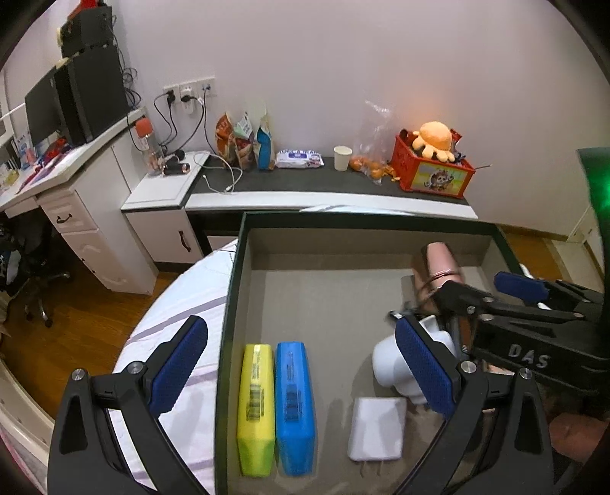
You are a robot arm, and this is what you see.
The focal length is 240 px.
1. what is distance of the spot at pixel (429, 410) to the camera
Roughly is fine.
Approximately 136 mm.
2. How far is the spot at pixel (169, 215) from where the picture was taken? Roughly is fine.
Maybe 769 mm.
3. Does the spot at pixel (192, 229) sit beyond the 2000 mm mark from the camera? Write 1 for yes and 0 for no.
0
4. Now find how far the spot at pixel (330, 121) is from the spot at pixel (192, 229). Roughly is fine.
Approximately 707 mm.
5. 400 mm: is the spot at pixel (336, 234) farther than that from the camera? Write 1 for yes and 0 for no.
0
6. How far is the spot at pixel (415, 153) from me, looking through this camera? Roughly is fine.
Close to 802 mm.
7. From the camera's point of view, which is nearer: the spot at pixel (441, 276) or the spot at pixel (330, 121)?
Pretty sure it's the spot at pixel (441, 276).
8. What's the as-the-crow-flies distance from the spot at pixel (169, 215) to the spot at pixel (415, 153)? Roughly is fine.
Around 982 mm.
